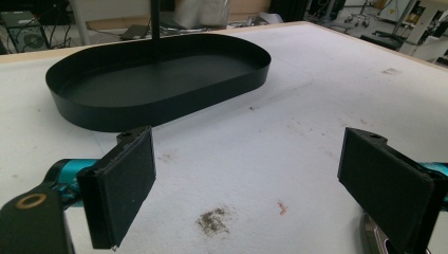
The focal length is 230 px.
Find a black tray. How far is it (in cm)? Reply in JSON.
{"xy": [126, 86], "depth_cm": 29.1}
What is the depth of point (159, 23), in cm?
32.6
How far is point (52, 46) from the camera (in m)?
1.617
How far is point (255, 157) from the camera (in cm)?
22.2
